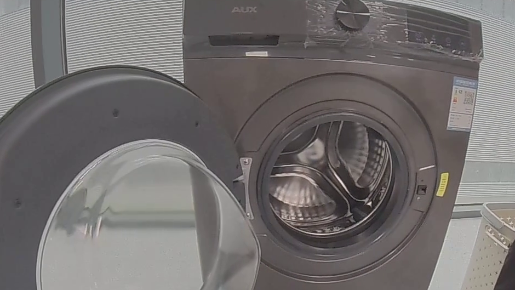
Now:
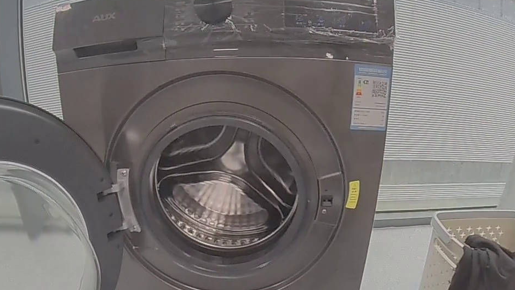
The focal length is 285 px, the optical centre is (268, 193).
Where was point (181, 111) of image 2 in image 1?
[312, 105]
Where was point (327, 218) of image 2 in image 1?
[420, 205]
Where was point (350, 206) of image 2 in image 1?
[439, 194]
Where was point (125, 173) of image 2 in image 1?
[247, 162]
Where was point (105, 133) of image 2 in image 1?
[232, 122]
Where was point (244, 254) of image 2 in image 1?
[340, 239]
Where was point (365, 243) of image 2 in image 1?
[444, 228]
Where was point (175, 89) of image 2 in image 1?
[309, 85]
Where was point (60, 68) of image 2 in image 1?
[187, 54]
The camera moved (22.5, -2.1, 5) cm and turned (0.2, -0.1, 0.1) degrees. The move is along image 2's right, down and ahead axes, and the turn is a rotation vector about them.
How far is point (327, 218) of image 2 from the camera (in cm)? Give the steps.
Match in image 1: (420, 205)
Lens distortion: too large to triangulate
Estimated depth ≈ 53.6 cm
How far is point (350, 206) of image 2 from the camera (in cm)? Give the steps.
Match in image 1: (439, 194)
Lens distortion: too large to triangulate
Estimated depth ≈ 52.2 cm
